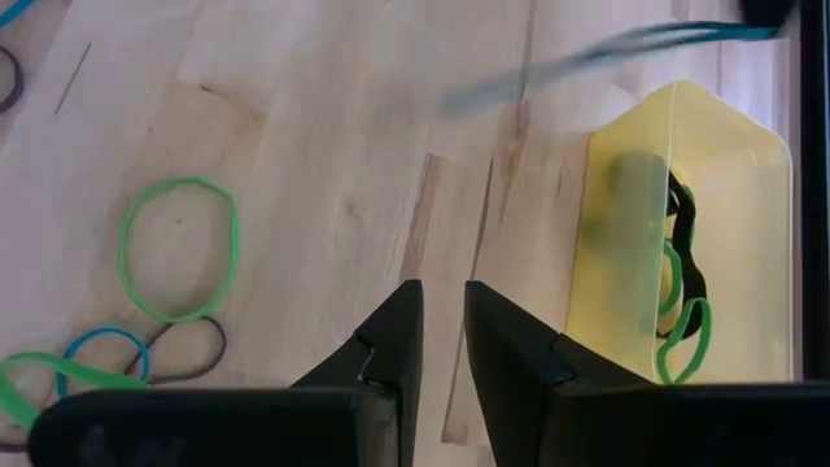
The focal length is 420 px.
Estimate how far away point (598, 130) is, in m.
0.307
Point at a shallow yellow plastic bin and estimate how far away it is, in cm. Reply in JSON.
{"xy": [684, 134], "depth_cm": 29.8}
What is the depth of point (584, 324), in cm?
25.7
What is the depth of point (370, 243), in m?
0.224
